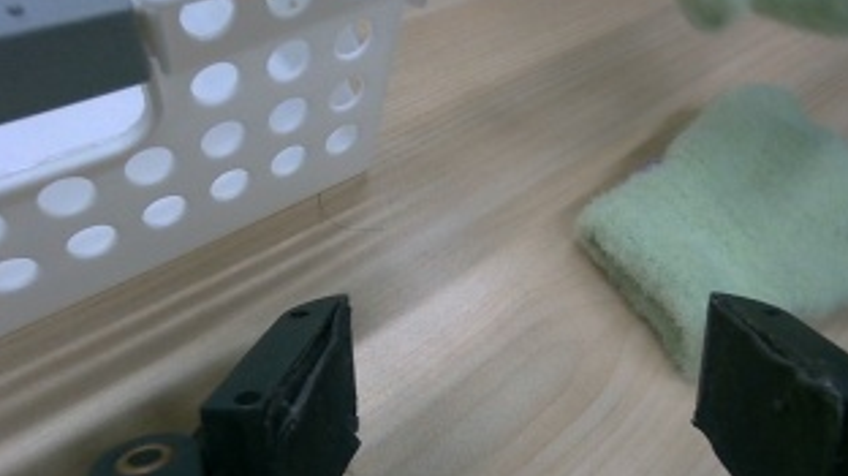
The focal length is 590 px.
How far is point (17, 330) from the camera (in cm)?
12.6
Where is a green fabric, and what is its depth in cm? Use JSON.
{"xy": [746, 216], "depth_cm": 19.0}
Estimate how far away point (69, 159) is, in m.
0.099
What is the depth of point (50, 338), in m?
0.128
